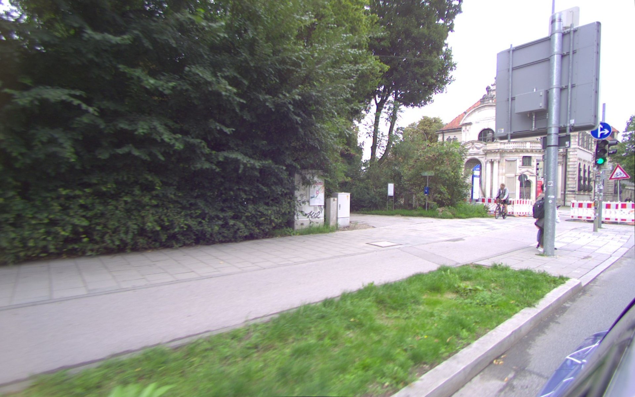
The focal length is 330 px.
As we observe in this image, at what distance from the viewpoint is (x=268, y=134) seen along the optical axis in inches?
360

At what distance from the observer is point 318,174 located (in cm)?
1017

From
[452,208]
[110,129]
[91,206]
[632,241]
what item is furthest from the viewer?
[452,208]

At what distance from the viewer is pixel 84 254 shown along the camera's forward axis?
601 centimetres

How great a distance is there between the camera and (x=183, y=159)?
23.9ft

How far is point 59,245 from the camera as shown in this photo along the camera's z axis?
583cm

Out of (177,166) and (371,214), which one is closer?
(177,166)

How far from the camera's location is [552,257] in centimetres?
732

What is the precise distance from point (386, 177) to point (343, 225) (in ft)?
34.4

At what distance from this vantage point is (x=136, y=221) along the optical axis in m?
6.34

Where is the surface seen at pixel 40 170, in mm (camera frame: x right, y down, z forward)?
(-4852, -408, 5845)

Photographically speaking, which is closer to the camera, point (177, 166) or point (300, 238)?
point (177, 166)

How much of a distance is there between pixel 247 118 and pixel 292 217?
3.43 meters

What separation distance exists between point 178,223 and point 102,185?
1548 mm

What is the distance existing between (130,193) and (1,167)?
1865 millimetres

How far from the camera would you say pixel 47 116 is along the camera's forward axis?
599 cm

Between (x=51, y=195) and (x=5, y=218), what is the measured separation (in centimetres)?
69

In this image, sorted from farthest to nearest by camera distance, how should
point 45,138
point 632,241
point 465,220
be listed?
point 465,220, point 632,241, point 45,138

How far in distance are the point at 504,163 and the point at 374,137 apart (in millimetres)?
30435

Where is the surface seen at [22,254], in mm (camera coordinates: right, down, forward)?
(-4825, 948, 5447)

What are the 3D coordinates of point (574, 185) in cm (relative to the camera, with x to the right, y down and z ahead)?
(3553, -121, 4462)

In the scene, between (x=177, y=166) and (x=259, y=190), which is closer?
(x=177, y=166)

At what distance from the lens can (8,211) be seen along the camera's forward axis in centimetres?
530
